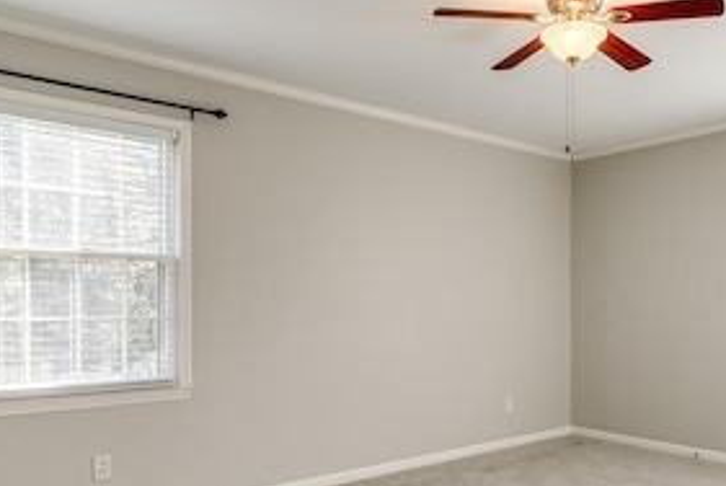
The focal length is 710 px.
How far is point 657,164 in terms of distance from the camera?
5262 millimetres

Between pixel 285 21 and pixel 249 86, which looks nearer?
pixel 285 21

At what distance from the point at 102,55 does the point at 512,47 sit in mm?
2103

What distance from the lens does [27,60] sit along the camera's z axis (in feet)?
12.4

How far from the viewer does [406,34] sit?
3.60 metres

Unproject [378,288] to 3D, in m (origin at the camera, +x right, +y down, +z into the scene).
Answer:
(0.14, 0.33, 4.89)

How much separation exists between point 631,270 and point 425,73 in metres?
2.46

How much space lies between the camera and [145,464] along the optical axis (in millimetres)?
3914

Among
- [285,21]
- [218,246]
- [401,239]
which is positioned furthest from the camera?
[401,239]

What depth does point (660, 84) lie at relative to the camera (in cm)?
408

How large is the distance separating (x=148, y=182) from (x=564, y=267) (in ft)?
11.3

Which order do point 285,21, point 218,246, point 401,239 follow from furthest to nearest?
point 401,239 > point 218,246 > point 285,21

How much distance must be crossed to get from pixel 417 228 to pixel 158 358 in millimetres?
1966

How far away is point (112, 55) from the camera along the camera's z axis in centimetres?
403

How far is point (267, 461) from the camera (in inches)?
170

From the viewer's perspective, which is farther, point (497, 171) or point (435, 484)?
point (497, 171)

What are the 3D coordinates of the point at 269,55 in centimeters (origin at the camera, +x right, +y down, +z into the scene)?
(-45, -98, 404)

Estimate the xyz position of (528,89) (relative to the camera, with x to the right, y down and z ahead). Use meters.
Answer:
(1.04, -0.94, 4.35)

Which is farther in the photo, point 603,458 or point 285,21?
point 603,458

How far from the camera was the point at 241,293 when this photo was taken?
14.2 ft

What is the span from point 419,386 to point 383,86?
6.80 ft

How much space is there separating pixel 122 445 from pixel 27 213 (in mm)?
1245

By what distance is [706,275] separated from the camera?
15.8ft
